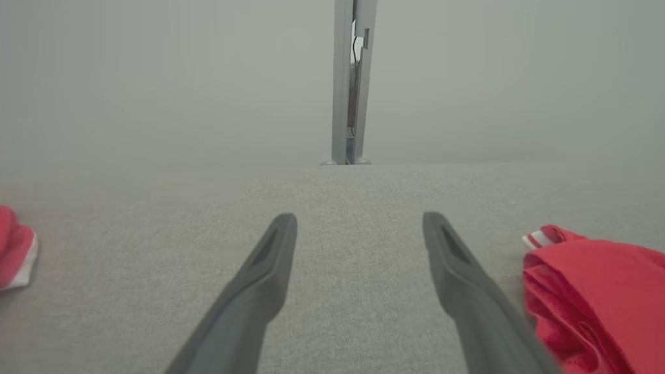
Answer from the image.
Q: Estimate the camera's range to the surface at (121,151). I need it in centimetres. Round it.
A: The camera is 66 cm from the surface at (121,151).
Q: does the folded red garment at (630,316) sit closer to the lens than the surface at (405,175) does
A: Yep
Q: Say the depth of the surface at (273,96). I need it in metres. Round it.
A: 0.63 m, roughly.
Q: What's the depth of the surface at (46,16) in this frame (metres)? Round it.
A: 0.54 m.
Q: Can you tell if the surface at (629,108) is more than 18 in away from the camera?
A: Yep
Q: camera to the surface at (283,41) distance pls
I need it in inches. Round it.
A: About 23 in.
